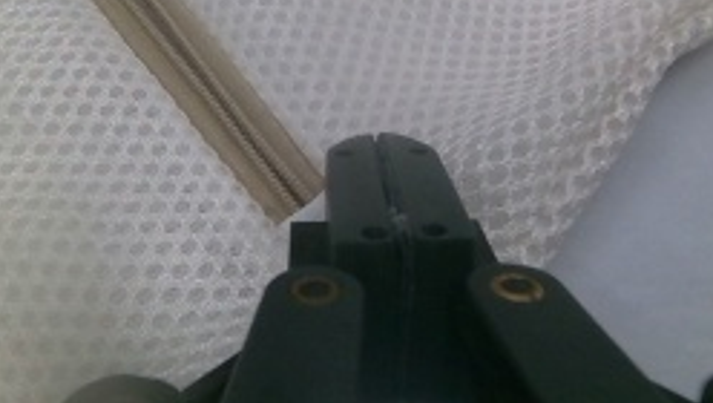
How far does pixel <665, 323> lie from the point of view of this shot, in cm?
11.4
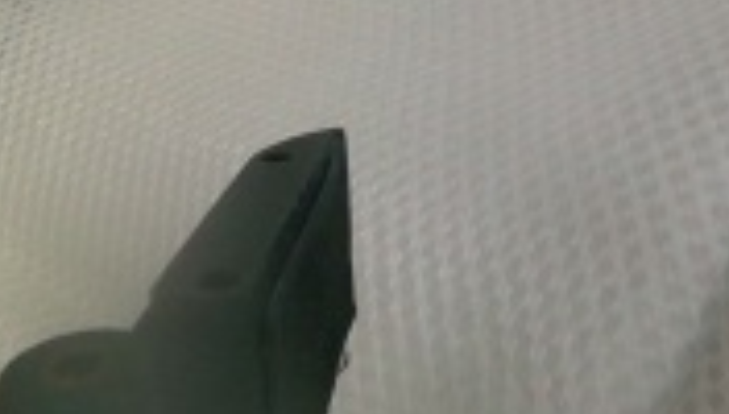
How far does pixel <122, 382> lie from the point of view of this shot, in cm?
7.0
